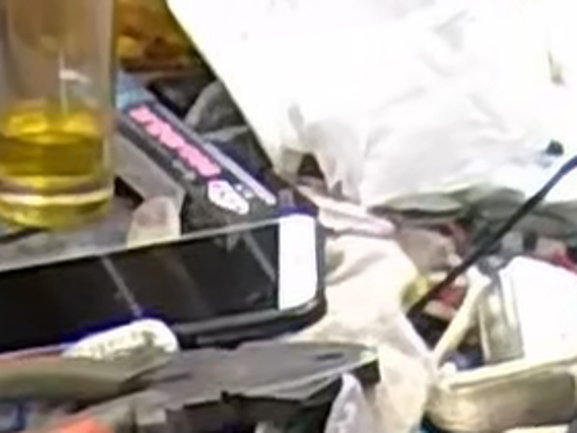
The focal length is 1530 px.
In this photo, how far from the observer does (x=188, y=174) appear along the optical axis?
2.333ft

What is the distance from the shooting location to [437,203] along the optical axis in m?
0.715

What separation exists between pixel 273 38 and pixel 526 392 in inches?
11.46

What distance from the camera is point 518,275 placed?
63.3 cm

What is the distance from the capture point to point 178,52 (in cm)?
79.6

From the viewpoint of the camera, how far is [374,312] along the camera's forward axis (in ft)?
1.808

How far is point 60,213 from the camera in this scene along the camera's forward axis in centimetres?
72.6

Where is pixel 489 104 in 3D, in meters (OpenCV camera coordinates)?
(0.091, -0.051, 0.703)

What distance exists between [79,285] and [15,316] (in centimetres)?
3.3

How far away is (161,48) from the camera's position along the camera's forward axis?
791mm

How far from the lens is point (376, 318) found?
545 millimetres

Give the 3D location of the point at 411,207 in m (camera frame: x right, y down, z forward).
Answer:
(0.056, -0.004, 0.714)

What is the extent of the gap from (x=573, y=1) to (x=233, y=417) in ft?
1.258

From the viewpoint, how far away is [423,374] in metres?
0.538

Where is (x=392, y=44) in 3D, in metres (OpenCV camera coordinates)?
(0.048, -0.079, 0.707)

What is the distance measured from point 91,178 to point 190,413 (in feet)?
0.775

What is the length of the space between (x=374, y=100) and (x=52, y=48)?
0.180 metres
